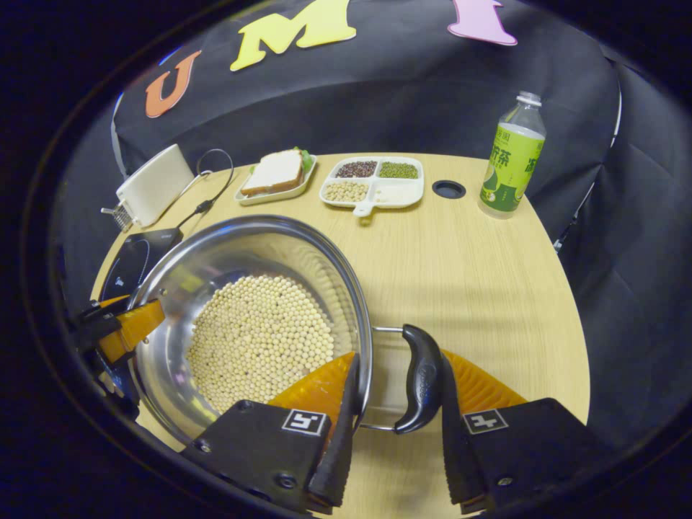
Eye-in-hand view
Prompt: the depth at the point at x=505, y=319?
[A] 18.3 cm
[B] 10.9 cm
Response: [A]

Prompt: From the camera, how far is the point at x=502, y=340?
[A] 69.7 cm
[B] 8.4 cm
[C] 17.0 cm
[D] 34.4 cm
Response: [C]

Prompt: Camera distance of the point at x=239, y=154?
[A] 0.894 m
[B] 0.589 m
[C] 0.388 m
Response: [B]

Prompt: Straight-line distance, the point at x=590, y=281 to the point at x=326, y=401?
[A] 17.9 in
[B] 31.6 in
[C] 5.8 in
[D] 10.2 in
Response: [B]

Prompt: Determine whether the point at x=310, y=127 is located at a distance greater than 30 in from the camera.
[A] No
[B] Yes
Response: [A]

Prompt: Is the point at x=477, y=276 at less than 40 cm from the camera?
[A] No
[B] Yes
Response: [B]

